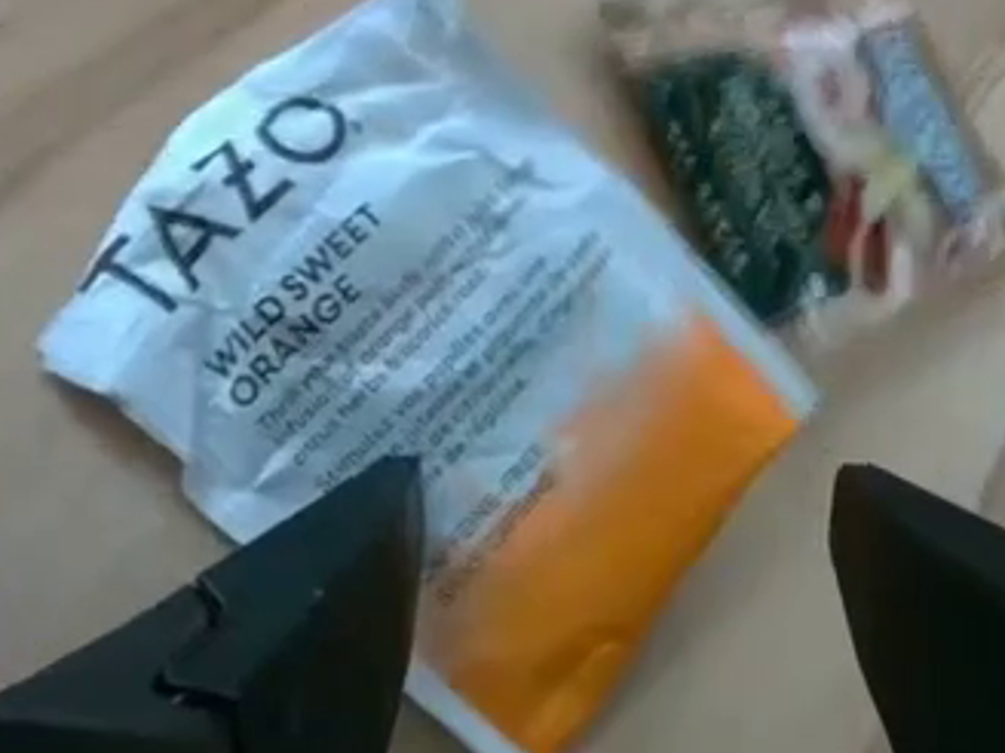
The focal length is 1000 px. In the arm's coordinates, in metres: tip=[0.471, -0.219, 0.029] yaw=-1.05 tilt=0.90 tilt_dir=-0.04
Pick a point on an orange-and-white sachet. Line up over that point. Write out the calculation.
Orange-and-white sachet: pixel (433, 390)
Spot straight below the gripper: (600, 528)
Offset right in the image ≈ -0.022 m
Offset up in the image ≈ 0.014 m
Image right, in the arm's axes = (cos(yaw), sin(yaw)) = (cos(-1.05), sin(-1.05)) = (0.498, -0.867)
Image up, in the arm's axes = (-sin(yaw), cos(yaw)) = (0.867, 0.498)
Move = offset right * image right + offset up * image up = -0.022 * (0.498, -0.867) + 0.014 * (0.867, 0.498) = (0.001, 0.026) m
Target = tip + move = (0.471, -0.219) + (0.001, 0.026) = (0.472, -0.193) m
Length of the move = sqrt(0.001^2 + 0.026^2) = 0.026 m
Lined up to begin with (within 0.02 m)? 0.026 >= 0.02, so no
